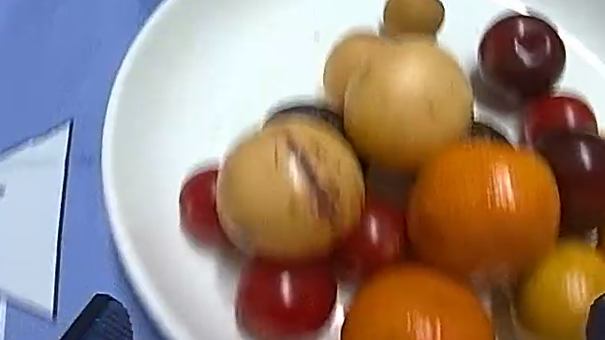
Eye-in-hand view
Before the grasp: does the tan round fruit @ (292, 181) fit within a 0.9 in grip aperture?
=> Nope
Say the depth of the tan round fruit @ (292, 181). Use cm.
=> 15.6 cm.
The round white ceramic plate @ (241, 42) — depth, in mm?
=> It's about 256 mm away.
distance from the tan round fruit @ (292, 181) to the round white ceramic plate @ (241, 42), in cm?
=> Best guess: 11.9 cm.
